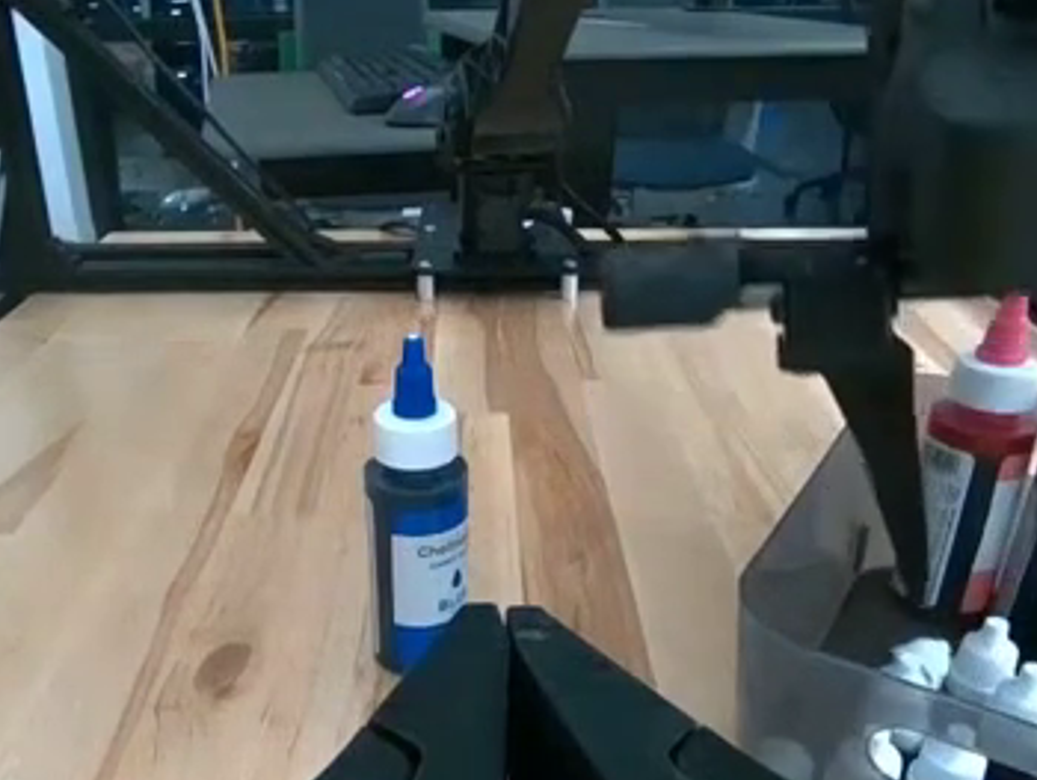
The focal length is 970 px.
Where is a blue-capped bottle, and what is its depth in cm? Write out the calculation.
Location: (413, 476)
Edges: (371, 504), (466, 504)
Span in pixels = 466 − 371 = 95 px
True span ≈ 3.1 cm
Distance from the camera = focal length × true span ÷ span in pixels = 970 × 3.1 ÷ 95 = 31.7 cm
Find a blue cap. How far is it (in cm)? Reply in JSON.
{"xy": [413, 401], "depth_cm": 30.2}
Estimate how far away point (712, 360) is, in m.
0.604
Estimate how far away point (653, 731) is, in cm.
7.2
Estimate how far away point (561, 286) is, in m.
0.722
